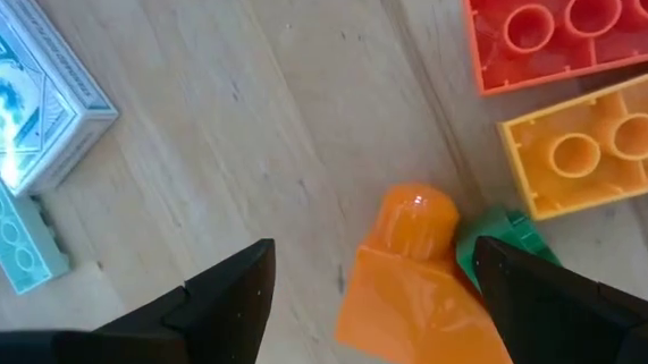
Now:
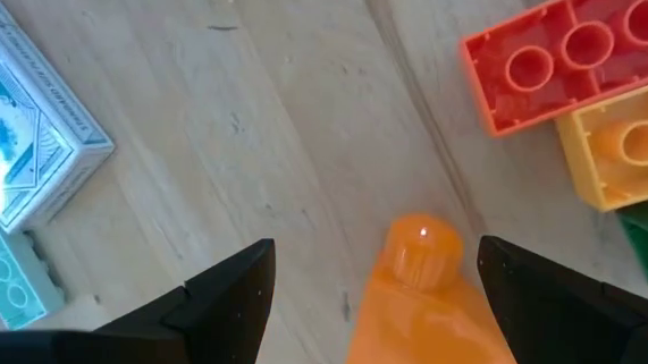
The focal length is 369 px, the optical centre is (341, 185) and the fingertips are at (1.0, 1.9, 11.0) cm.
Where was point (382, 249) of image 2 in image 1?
[376, 219]
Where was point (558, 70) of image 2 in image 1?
[558, 34]
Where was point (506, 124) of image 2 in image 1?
[496, 83]
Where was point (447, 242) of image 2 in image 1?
[441, 211]
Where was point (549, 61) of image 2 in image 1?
[550, 23]
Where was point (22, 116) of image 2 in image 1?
[28, 80]
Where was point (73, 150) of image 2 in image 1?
[76, 114]
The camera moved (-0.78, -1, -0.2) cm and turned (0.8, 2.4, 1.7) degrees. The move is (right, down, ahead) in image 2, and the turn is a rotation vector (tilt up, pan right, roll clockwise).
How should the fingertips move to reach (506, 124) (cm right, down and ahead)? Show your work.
In image 1: (496, 83)
Lens distortion: small
Corrected for the turn = (496, 83) rotated by (-0.8, -2.4, -1.7) degrees = (475, 86)
Disparity in y = 86 - 124 = -38 px
Pixels from centre = 86 - 185 = -99 px
Depth = (focal length · move down - pixels from centre · move ahead) / disparity = (369 · (-1) - (-99) · (-0.2)) / (-38) = (-369 - 19.8) / (-38) = -388.8 / (-38) = 10.2 cm
Right of the camera = (x - centre x) · depth / focal length = (506 - 341) · 10.2 / 369 = 4.6 cm
Down from the camera = (y - centre y) · depth / focal length = (124 - 185) · 10.2 / 369 = -1.7 cm
From the fingertips = (right, down, depth) - fingertips = (4.6, -1.7, 10.2) - (1.0, 1.9, 11.0) = (3.6, -3.6, -0.8) cm
Between the fingers? no
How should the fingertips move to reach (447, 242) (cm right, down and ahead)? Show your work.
In image 1: (441, 211)
Lens distortion: small
Corrected for the turn = (441, 211) rotated by (-0.8, -2.4, -1.7) degrees = (425, 213)
Disparity in y = 213 - 242 = -29 px
Pixels from centre = 213 - 185 = 28 px
Depth = (focal length · move down - pixels from centre · move ahead) / disparity = (369 · (-1) - 28 · (-0.2)) / (-29) = (-369 - (-5.6)) / (-29) = -363.4 / (-29) = 12.5 cm
Right of the camera = (x - centre x) · depth / focal length = (447 - 341) · 12.5 / 369 = 3.6 cm
Down from the camera = (y - centre y) · depth / focal length = (242 - 185) · 12.5 / 369 = 1.9 cm
From the fingertips = (right, down, depth) - fingertips = (3.6, 1.9, 12.5) - (1.0, 1.9, 11.0) = (2.6, 0.0, 1.5) cm
Between the fingers? maybe
